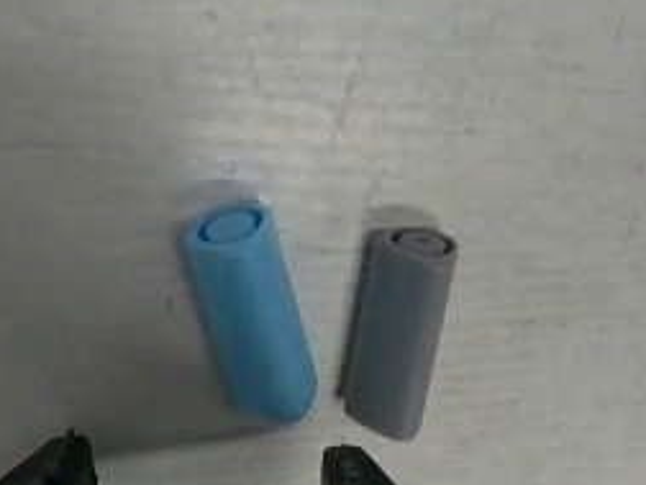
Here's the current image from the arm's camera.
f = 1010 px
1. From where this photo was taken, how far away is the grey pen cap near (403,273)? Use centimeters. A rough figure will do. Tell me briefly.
Approximately 14 centimeters.
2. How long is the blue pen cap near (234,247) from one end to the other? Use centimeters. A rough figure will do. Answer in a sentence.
It comes to about 3 centimeters.
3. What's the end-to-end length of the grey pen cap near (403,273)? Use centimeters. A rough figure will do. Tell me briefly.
About 3 centimeters, I think.
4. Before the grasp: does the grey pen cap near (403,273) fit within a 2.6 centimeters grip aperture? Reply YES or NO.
YES.
